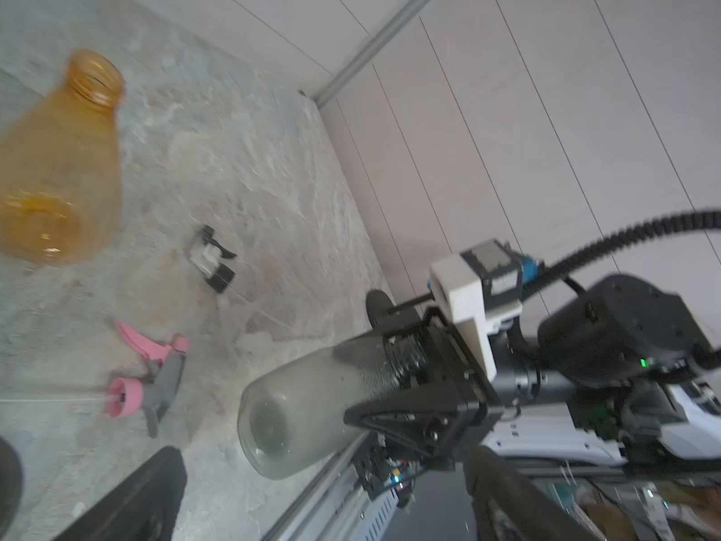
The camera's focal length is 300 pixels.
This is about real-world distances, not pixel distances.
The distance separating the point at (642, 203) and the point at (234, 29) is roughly 81 cm.
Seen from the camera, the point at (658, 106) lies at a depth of 58 cm.
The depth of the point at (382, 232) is 82 cm.
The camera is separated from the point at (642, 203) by 61 cm.
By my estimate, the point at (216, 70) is 52 cm from the camera.
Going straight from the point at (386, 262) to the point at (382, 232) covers 8 cm.
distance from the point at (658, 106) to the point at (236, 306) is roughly 75 cm
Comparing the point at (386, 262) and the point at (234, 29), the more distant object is the point at (386, 262).
